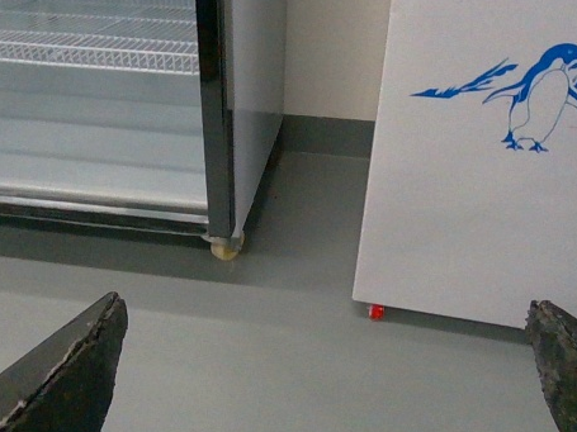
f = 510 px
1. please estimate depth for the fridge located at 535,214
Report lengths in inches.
24.5 inches
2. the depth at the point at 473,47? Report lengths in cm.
53.4 centimetres
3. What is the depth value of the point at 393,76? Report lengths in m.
0.567 metres
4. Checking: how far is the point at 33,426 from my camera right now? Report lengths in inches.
2.7 inches
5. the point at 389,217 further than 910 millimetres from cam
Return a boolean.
False
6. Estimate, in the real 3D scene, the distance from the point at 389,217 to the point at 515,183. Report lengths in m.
0.155 metres
